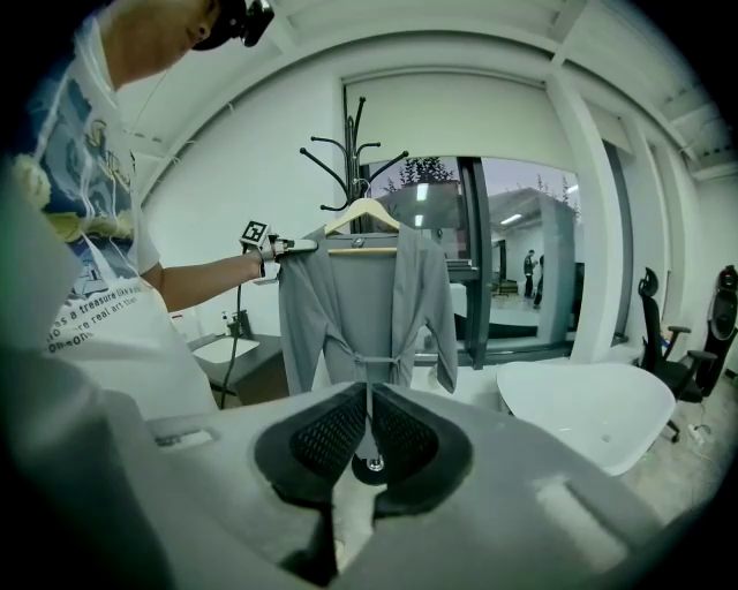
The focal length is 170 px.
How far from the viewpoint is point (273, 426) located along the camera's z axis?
0.055 m

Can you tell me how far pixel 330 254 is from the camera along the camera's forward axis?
0.468 metres

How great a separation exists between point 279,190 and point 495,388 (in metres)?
1.613

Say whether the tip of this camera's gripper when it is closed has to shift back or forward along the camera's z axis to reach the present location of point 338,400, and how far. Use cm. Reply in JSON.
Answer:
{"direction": "back", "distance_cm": 2.3}

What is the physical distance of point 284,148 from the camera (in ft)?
2.505

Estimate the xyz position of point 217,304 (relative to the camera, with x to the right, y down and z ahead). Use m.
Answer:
(-1.041, 0.066, 0.958)

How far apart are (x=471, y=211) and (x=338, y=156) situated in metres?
0.803

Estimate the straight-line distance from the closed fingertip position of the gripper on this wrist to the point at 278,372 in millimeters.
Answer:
807

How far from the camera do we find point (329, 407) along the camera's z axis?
7.5 cm

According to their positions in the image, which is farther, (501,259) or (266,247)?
(501,259)

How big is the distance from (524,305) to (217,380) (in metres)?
2.059

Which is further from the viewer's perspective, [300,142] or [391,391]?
[300,142]

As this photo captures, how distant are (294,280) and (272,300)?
563 mm

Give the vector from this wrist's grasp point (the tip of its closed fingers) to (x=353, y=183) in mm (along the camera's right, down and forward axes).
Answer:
(-51, -433, 427)

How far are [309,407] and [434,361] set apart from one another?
1.178 metres

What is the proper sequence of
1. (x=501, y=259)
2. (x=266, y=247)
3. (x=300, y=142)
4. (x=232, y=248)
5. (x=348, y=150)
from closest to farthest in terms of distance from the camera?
(x=266, y=247) < (x=348, y=150) < (x=300, y=142) < (x=232, y=248) < (x=501, y=259)

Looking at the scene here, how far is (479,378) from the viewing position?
0.891 m

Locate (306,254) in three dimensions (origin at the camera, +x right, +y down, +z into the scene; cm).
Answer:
(-17.4, -11.1, 44.7)

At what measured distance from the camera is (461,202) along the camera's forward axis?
0.905 metres

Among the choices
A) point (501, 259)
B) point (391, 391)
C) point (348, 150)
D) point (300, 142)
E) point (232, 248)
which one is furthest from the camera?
point (501, 259)

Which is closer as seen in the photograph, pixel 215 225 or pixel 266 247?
pixel 266 247

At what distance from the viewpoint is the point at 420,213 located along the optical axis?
0.973 meters

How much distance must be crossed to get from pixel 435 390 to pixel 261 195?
1.483 meters

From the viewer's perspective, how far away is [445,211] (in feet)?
3.081

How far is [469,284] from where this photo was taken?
3.467 ft

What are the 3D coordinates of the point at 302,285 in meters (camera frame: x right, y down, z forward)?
(-0.182, -0.026, 0.450)

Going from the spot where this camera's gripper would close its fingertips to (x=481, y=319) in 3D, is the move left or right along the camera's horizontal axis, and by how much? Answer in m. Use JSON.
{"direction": "right", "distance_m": 0.660}
